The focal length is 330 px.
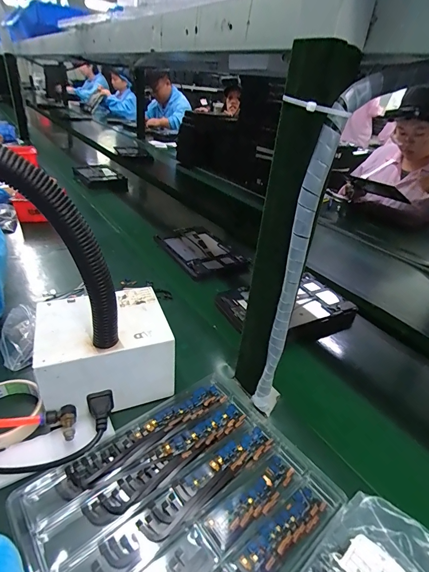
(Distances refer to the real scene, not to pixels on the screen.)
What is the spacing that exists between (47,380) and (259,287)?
0.26m

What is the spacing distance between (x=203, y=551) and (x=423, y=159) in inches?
58.93

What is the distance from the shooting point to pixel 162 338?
394 millimetres

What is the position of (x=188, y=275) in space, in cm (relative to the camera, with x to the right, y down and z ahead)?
(-5.8, -2.4, 73.6)

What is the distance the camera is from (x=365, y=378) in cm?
94.9

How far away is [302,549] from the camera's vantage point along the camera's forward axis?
309mm

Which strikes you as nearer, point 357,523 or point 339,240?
point 357,523

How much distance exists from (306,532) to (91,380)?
0.28m

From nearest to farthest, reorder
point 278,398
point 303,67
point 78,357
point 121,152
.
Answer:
point 303,67 → point 78,357 → point 278,398 → point 121,152

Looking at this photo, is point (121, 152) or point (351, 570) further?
point (121, 152)

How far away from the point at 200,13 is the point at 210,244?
530 mm

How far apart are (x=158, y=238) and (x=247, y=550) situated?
735 millimetres

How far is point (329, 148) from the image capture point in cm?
27.8

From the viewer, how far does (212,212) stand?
1695 millimetres

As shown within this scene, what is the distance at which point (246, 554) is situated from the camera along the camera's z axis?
0.991 feet

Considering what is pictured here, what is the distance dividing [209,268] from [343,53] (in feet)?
1.80

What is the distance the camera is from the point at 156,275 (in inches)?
28.27

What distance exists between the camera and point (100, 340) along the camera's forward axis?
0.37 m

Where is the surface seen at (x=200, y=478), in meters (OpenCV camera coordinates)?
(-0.015, 0.208, 0.354)

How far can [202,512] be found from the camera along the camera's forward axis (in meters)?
0.32

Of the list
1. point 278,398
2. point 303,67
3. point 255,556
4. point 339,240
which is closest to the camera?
point 303,67

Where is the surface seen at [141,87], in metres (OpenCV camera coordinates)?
(-0.532, -1.447, 2.383)

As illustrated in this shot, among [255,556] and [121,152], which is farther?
[121,152]
